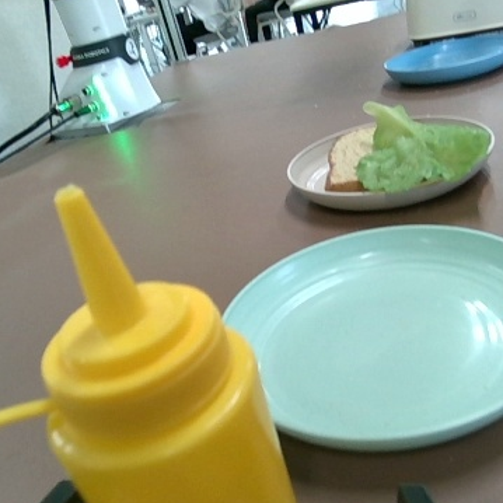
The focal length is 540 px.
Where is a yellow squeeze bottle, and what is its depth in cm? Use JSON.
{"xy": [163, 437], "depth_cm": 9.9}
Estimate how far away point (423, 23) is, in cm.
101.1
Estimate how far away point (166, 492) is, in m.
0.102
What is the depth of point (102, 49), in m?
1.003
